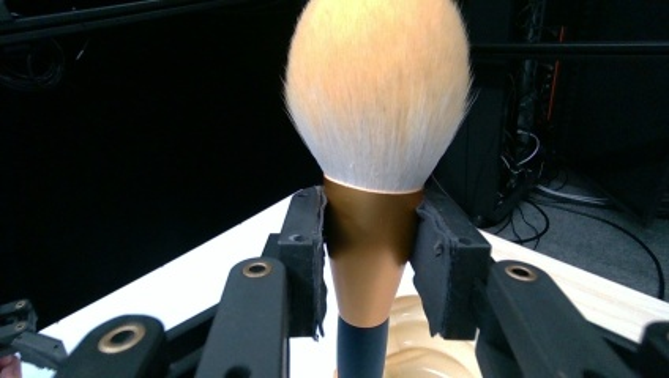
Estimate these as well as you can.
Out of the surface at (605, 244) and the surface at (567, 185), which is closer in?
the surface at (605, 244)
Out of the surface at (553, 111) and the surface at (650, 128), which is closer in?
the surface at (650, 128)
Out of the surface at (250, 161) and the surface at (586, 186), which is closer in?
the surface at (250, 161)
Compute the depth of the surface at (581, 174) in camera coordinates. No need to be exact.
1.4 m
